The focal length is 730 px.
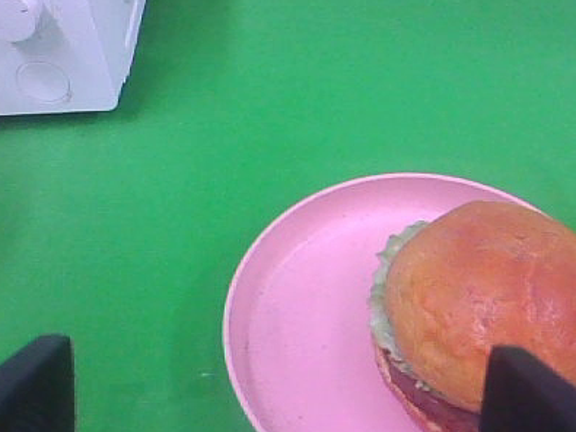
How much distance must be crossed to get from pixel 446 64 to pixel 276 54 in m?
0.132

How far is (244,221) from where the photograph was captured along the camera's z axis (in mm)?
468

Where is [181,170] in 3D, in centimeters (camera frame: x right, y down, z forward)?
(-7.3, -3.2, 49.9)

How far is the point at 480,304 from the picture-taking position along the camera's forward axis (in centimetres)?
31.1

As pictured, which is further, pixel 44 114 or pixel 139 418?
pixel 44 114

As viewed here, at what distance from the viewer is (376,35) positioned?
1.914 feet

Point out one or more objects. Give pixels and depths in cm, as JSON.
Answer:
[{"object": "pink plate", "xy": [299, 345], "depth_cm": 40.3}, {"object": "burger", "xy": [496, 317], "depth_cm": 30.8}]

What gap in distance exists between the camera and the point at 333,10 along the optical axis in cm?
60.7

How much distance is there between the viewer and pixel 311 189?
1.581 feet

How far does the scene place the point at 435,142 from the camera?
0.504 metres

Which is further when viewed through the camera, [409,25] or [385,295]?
[409,25]

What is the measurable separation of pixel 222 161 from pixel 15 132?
0.159m

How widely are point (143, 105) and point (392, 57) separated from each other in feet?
0.640

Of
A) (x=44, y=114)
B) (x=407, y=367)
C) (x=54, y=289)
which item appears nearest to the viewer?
(x=407, y=367)

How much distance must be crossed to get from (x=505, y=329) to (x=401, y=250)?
70 mm

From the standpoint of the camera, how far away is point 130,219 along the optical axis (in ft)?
1.553

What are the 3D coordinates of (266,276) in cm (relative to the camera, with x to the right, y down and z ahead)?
(-1.3, 3.5, 42.3)

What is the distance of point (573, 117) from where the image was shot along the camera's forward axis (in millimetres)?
514
